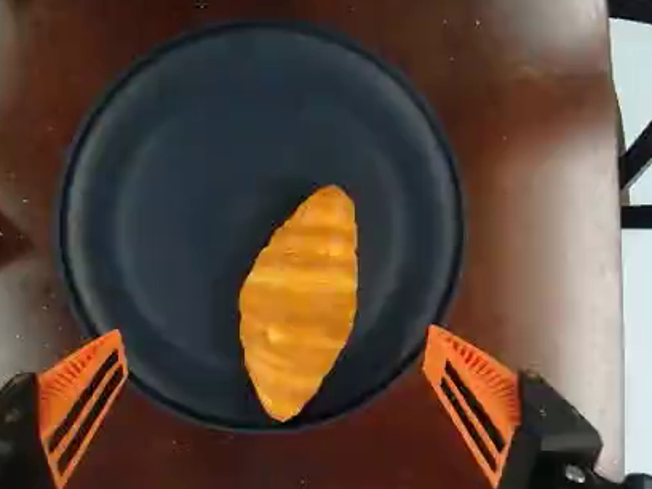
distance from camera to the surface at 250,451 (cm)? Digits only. 25.4
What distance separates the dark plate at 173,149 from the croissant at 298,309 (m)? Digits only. 0.132
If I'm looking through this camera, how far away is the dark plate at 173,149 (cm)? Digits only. 24.0
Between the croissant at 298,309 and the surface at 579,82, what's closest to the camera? croissant at 298,309
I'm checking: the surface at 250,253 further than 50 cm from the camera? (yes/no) No
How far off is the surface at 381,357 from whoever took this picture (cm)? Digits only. 24.9
